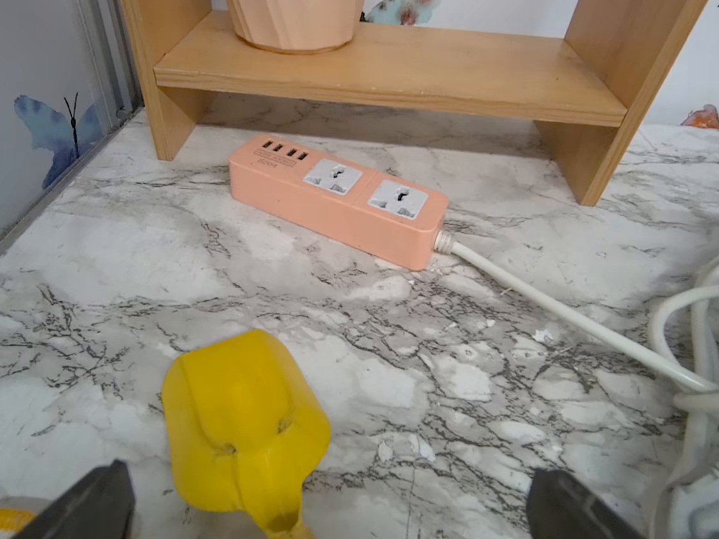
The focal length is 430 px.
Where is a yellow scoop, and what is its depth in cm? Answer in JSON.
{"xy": [247, 420], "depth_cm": 18.0}
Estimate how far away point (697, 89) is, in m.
0.46
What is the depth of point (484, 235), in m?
0.32
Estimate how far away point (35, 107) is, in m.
0.38
